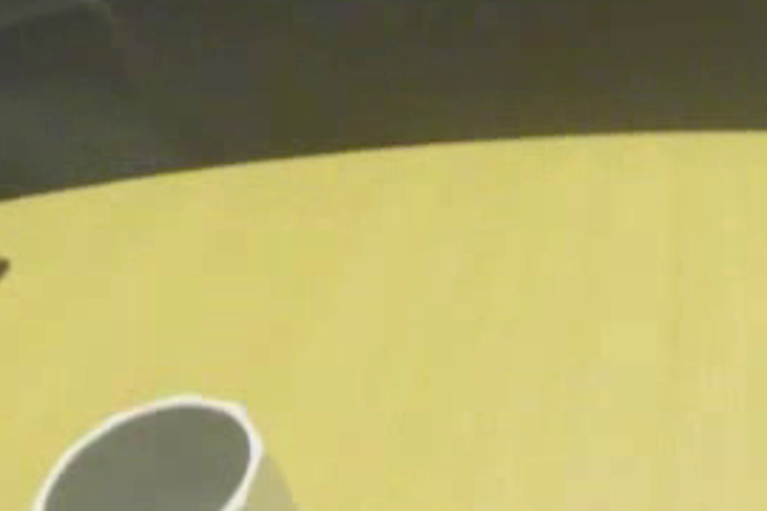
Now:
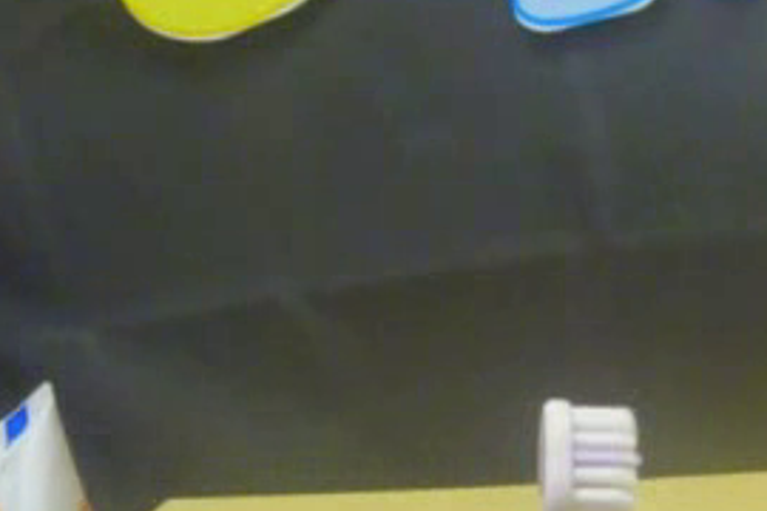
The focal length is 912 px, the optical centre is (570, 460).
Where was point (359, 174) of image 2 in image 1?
out of view
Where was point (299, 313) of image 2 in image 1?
[101, 24]
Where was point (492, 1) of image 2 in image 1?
out of view
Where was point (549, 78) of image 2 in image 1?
out of view
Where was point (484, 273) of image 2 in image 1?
out of view
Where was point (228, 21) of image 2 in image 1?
out of view
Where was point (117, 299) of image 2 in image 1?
out of view
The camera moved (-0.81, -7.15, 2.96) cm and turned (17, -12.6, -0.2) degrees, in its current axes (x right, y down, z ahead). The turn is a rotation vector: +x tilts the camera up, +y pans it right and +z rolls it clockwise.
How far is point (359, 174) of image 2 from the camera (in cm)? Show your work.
Match in image 1: out of view, so can't triangulate
Estimated depth ~ 71.1 cm
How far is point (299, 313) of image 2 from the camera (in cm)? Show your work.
Match in image 1: (101, 24)
Lens distortion: too large to triangulate
Estimated depth ~ 80.4 cm
